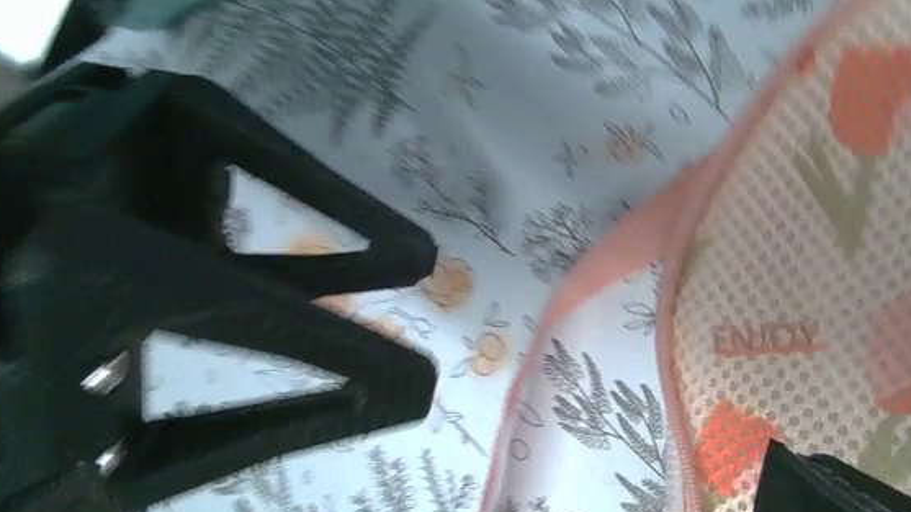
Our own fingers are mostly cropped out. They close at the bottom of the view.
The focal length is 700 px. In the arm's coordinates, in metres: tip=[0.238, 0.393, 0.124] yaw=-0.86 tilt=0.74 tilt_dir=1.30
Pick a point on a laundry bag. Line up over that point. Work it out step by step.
Laundry bag: at (884, 247)
Where the gripper would land: (646, 429)
Error right in the picture ≈ 0.059 m
Error up in the picture ≈ 0.042 m
Picture right, in the arm's axes = (cos(yaw), sin(yaw)) = (cos(-0.86), sin(-0.86)) = (0.652, -0.758)
Picture up, in the arm's axes = (-sin(yaw), cos(yaw)) = (0.758, 0.652)
Move = error right * picture right + error up * picture up = 0.059 * (0.652, -0.758) + 0.042 * (0.758, 0.652) = (0.070, -0.017) m
Goal = tip + move = (0.238, 0.393) + (0.070, -0.017) = (0.308, 0.376) m
Distance to move = sqrt(0.070^2 + (-0.017)^2) = 0.072 m
Lined up before moving (within 0.02 m)? 0.072 >= 0.02, so no
